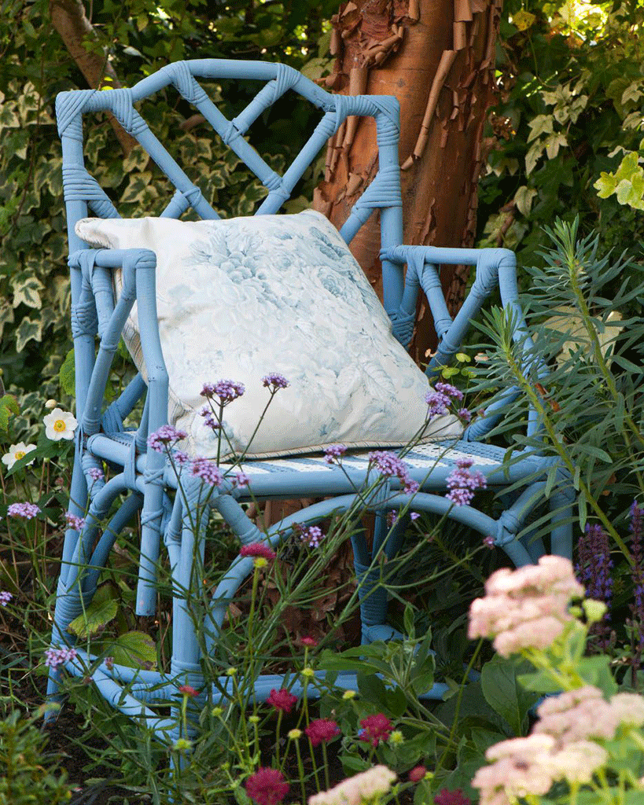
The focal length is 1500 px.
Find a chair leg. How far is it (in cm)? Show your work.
Pixel: (62, 593)
Opposite edges: (49, 718), (79, 458)
Apparent size = sqrt((79 - 49)^2 + (718 - 458)^2) = 262 px
Physical size: about 38.5 cm
Depth = focal length * physical size / apparent size = 1500 * 38.5 / 262 = 220.4 cm
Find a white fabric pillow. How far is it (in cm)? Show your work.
Pixel: (275, 330)
Opposite edges: (82, 221), (455, 436)
Apparent size = sqrt((455 - 82)^2 + (436 - 221)^2) = 431 px
Physical size: about 59.2 cm
Depth = focal length * physical size / apparent size = 1500 * 59.2 / 431 = 206.0 cm
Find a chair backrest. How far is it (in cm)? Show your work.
Pixel: (234, 138)
Opposite edges: (58, 124), (399, 170)
Apparent size = sqrt((399 - 58)^2 + (170 - 124)^2) = 344 px
Physical size: about 54.1 cm
Depth = focal length * physical size / apparent size = 1500 * 54.1 / 344 = 235.9 cm
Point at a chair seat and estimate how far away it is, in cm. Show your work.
Pixel: (351, 467)
Opposite edges: (91, 450), (548, 467)
Apparent size = sqrt((548 - 91)^2 + (467 - 450)^2) = 457 px
Physical size: about 58.5 cm
Depth = focal length * physical size / apparent size = 1500 * 58.5 / 457 = 192.0 cm
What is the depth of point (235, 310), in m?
2.04
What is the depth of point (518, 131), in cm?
278.6
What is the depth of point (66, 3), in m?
3.05
